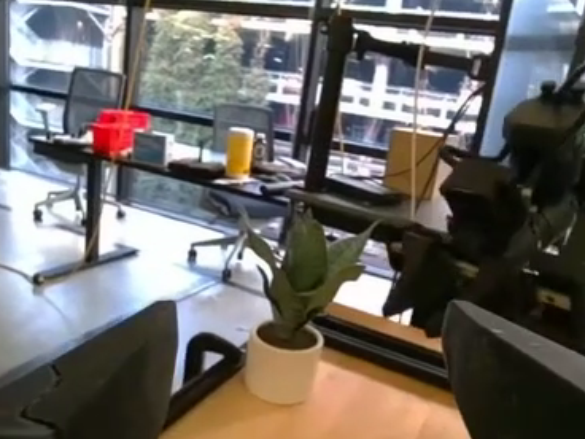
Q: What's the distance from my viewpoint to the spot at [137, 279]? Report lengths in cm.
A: 291.1 cm.
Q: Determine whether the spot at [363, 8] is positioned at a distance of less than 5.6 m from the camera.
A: Yes.
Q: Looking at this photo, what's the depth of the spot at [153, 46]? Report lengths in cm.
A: 378.6 cm.
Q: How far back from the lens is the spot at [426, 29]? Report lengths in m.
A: 3.097 m.
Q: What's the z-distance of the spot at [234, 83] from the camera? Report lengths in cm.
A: 369.2 cm.
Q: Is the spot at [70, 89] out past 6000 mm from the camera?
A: No.
